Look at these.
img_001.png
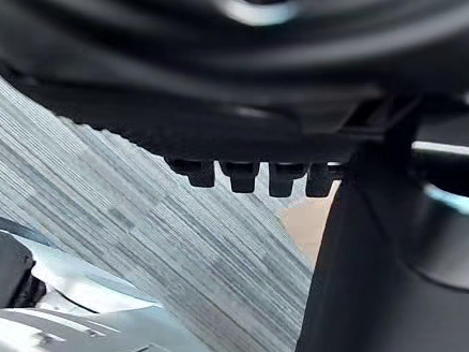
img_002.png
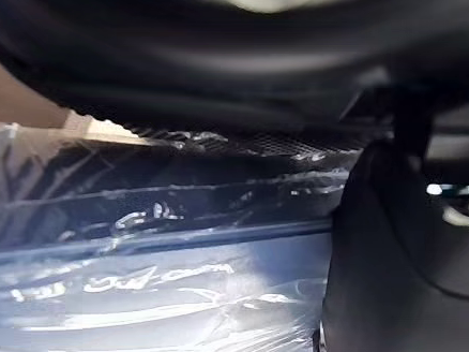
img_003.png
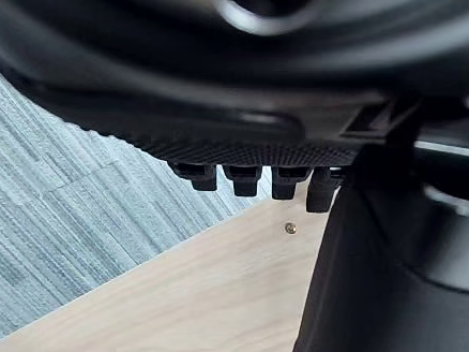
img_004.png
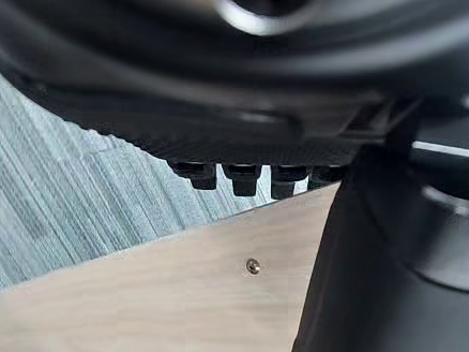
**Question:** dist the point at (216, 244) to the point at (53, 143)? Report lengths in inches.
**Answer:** 27.2

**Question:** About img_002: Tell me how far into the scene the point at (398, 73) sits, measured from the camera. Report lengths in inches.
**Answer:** 1.5

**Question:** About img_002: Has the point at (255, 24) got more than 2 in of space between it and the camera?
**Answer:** No

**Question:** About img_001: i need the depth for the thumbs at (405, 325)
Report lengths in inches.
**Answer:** 1.5

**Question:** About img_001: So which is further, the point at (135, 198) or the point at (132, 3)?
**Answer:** point at (135, 198)

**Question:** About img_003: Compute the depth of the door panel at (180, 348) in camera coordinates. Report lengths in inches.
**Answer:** 10.5

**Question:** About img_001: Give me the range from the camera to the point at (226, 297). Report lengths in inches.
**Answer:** 23.8

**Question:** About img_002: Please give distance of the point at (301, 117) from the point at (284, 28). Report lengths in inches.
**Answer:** 0.5

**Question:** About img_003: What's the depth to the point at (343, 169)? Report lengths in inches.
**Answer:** 3.4

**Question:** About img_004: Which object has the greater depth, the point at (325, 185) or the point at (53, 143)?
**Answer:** point at (53, 143)

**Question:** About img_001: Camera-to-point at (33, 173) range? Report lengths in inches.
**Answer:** 22.2

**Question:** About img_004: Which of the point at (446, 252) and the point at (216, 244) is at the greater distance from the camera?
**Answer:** point at (216, 244)

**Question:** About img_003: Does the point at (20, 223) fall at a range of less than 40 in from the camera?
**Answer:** Yes

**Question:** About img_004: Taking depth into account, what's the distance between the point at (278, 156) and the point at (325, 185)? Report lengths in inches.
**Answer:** 2.2

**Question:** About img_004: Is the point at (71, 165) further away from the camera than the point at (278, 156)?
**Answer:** Yes

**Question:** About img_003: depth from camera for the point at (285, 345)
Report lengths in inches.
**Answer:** 8.3

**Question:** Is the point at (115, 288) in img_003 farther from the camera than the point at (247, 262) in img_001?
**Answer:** No

